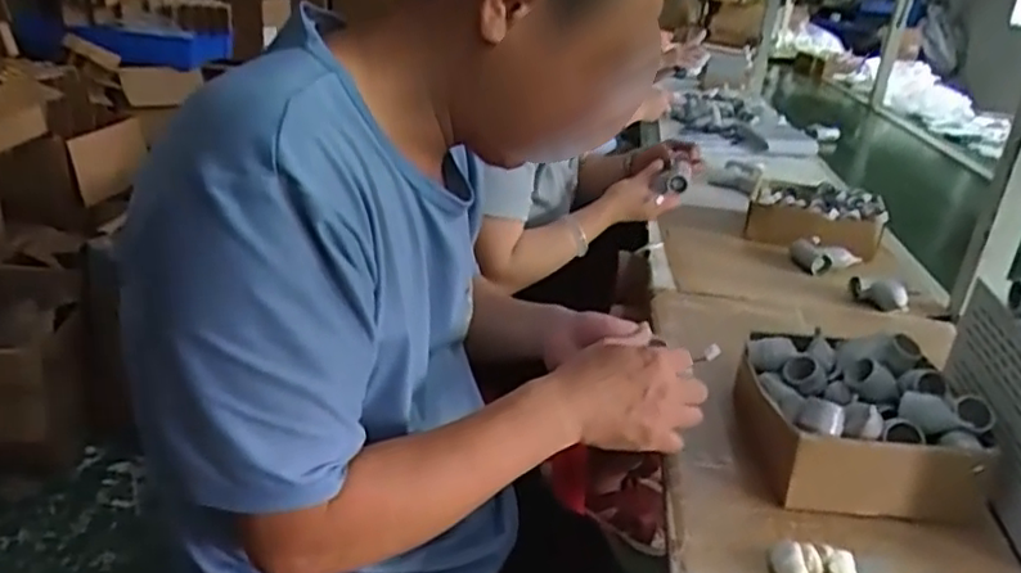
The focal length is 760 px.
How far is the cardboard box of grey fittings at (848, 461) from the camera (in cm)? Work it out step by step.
Opposite edges: (733, 403), (983, 506)
True size ≈ 25.2 cm
Apparent size = √((983 − 733)² + (506 − 403)²) = 270 px
Depth = focal length × true size ÷ apparent size = 760 × 25.2 ÷ 270 = 70.9 cm
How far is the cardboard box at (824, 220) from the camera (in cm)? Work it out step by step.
Opposite edges: (748, 204), (884, 229)
True size ≈ 24.3 cm
Apparent size = √((884 − 748)² + (229 − 204)²) = 138 px
Depth = focal length × true size ÷ apparent size = 760 × 24.3 ÷ 138 = 133.8 cm
